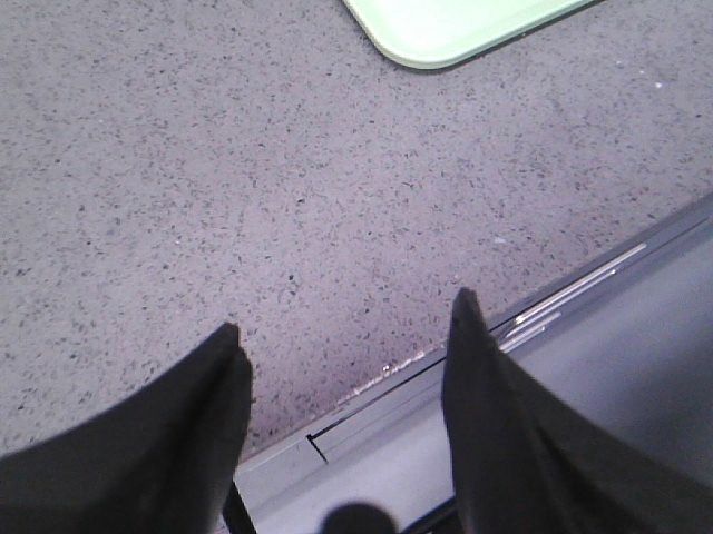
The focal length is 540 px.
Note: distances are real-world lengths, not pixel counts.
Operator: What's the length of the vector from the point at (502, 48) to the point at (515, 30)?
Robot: The estimated distance from the point at (515, 30) to the point at (502, 48) is 1.1 cm.
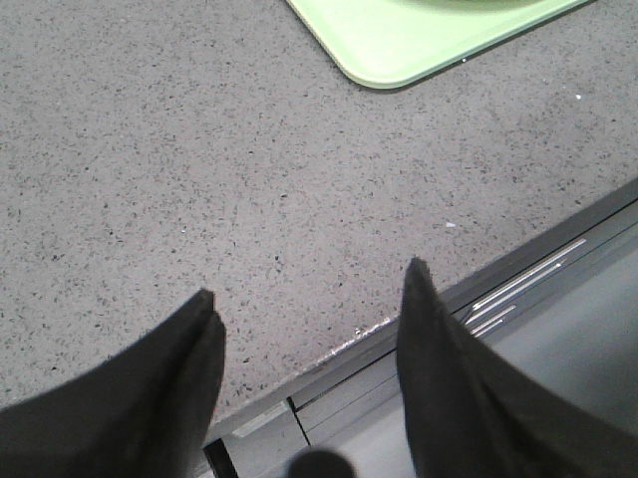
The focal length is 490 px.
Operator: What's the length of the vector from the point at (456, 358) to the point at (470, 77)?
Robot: The estimated distance from the point at (470, 77) to the point at (456, 358) is 29.1 cm.
